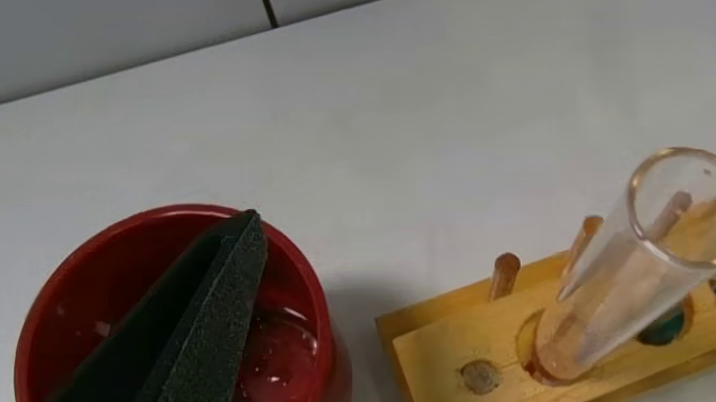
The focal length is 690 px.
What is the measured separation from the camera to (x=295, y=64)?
0.34 metres

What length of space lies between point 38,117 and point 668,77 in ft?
0.97

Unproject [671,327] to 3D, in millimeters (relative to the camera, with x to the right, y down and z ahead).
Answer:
(87, 35, 178)

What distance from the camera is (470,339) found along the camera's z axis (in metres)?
0.18

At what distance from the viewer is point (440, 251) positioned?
29.2 cm

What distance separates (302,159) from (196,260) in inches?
8.39

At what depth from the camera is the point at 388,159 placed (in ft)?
1.03

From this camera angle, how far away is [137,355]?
9.1 centimetres

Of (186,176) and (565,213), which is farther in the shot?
(186,176)

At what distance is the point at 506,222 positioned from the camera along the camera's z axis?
0.29 meters

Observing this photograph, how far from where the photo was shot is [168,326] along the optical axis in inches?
3.74

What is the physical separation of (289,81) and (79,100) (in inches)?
3.80

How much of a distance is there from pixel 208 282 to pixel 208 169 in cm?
22.6

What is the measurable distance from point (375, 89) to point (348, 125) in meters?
0.02

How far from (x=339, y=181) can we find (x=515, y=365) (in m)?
0.15

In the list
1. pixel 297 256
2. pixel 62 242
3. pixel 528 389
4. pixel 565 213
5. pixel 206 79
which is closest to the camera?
pixel 528 389

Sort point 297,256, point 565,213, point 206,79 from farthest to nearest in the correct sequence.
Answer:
point 206,79 → point 565,213 → point 297,256

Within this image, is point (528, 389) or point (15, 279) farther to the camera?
point (15, 279)

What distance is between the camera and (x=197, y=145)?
330 mm

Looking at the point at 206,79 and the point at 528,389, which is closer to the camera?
the point at 528,389

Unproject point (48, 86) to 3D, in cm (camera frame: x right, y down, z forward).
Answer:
(-14.1, -5.2, 35.3)

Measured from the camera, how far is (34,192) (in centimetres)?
32.8

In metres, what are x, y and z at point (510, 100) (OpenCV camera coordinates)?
(0.072, -0.047, 0.321)
